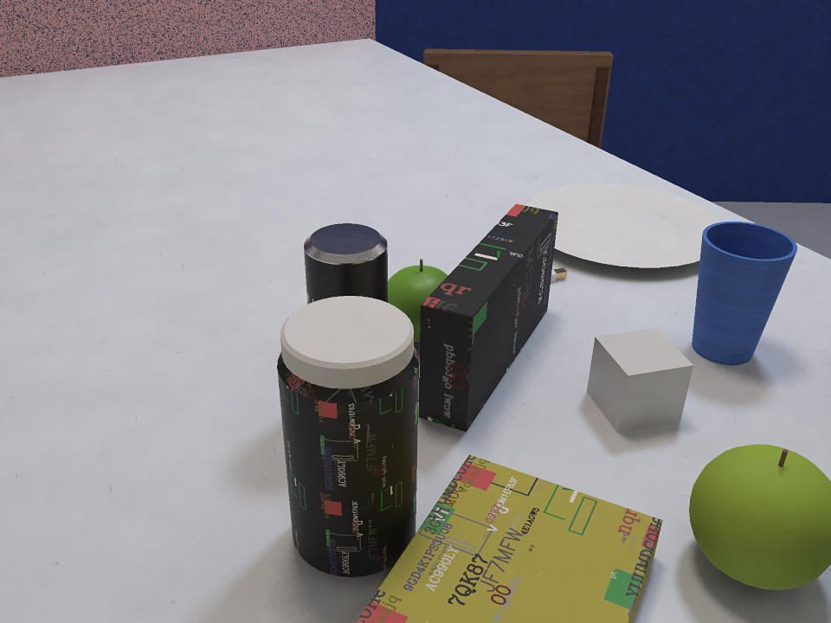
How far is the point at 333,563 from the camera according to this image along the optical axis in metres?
0.439

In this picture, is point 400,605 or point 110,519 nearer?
point 400,605

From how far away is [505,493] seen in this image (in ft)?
1.529

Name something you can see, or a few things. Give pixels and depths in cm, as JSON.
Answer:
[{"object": "box", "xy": [484, 316], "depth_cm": 53.1}, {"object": "block", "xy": [638, 379], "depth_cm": 53.9}]

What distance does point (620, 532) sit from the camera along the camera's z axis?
0.442m

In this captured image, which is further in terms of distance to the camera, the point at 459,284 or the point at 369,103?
the point at 369,103

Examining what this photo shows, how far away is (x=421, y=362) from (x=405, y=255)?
0.256m

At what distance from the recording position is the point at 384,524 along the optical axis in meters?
0.429

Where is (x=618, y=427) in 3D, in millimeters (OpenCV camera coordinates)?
(140, 80, 557)

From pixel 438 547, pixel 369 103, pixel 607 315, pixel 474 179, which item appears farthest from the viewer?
pixel 369 103

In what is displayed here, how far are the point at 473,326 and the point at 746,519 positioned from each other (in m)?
0.192

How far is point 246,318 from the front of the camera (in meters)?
0.682

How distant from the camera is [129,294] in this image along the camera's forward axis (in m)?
0.714

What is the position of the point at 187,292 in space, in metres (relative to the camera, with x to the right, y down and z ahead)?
(-0.203, -0.017, 0.719)

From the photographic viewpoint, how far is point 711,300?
24.07 inches

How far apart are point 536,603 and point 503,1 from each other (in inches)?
108.39

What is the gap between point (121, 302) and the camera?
702 millimetres

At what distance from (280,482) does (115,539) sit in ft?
0.332
